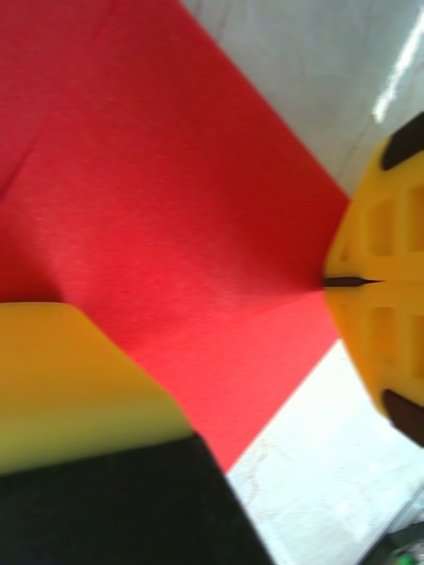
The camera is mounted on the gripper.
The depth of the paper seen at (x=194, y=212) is 6.7 cm.
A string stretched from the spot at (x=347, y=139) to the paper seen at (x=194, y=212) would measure 3.8 cm.
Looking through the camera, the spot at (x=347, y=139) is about 7.4 cm away.
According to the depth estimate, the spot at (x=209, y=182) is 6.5 cm from the camera.
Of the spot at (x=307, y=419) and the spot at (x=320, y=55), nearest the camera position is the spot at (x=320, y=55).
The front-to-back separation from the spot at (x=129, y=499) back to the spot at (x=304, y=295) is 5.9 cm.
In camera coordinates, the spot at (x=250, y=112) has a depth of 6.2 cm.
